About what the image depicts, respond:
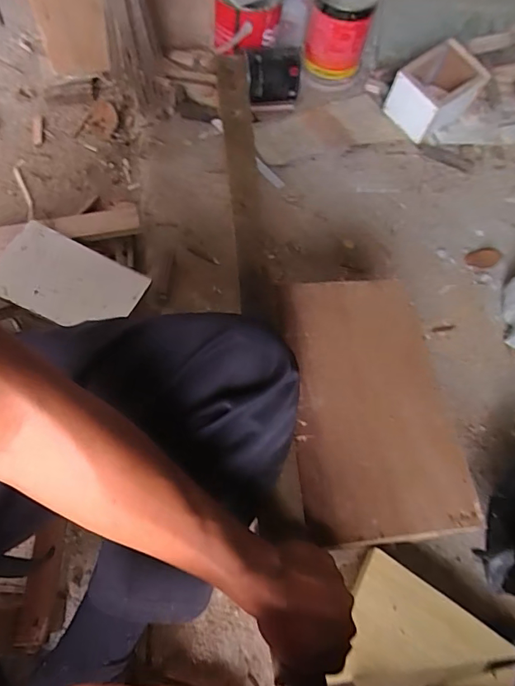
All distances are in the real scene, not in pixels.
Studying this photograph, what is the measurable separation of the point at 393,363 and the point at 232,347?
0.26 m

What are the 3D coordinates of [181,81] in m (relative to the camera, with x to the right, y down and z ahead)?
(-0.181, -0.603, 1.074)

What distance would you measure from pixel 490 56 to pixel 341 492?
1.29m

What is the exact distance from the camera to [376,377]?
53.3 centimetres

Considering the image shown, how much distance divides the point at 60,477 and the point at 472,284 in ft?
2.86

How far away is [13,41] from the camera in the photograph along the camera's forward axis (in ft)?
3.76

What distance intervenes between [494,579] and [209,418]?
0.45 meters

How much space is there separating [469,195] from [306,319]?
0.69m

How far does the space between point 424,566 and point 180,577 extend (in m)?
0.38

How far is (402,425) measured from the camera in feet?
1.66

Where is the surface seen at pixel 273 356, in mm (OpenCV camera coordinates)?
(13, 13, 365)

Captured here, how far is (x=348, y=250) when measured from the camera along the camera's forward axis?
0.91m

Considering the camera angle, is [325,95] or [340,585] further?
[325,95]

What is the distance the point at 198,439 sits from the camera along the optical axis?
1.137ft

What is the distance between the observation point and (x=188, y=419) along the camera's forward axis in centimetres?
34.5

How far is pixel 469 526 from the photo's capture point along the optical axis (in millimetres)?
456

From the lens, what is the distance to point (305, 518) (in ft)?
1.38

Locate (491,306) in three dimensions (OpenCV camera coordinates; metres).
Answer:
(0.448, -0.064, 0.878)

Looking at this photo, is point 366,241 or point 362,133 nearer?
point 366,241

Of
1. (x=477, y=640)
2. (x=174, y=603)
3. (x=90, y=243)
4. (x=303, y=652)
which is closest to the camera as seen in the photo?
(x=303, y=652)

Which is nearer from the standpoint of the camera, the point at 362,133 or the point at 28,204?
the point at 28,204

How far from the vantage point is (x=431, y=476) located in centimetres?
47.6

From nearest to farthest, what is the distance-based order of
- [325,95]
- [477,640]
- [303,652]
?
[303,652], [477,640], [325,95]
